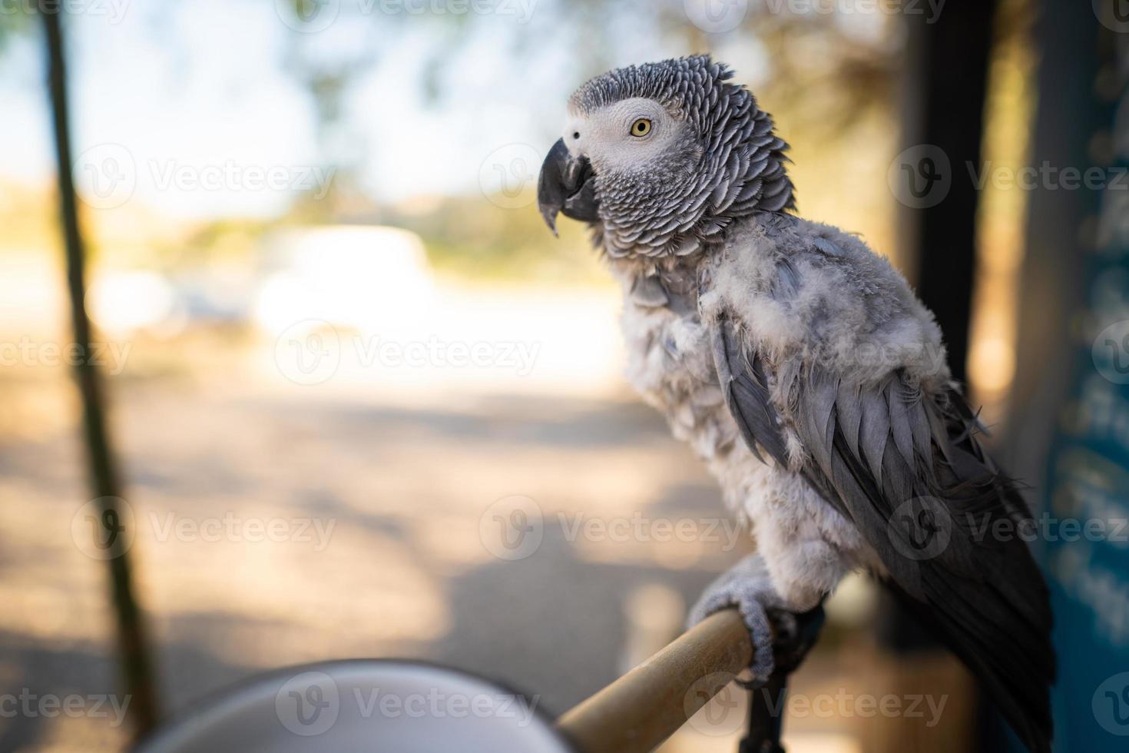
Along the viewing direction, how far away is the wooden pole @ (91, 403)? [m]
1.035
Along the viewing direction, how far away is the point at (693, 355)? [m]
0.755
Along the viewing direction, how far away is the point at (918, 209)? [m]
1.296
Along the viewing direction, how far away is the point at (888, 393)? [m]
0.723
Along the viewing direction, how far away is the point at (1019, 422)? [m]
1.289
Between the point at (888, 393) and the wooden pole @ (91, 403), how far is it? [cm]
100.4
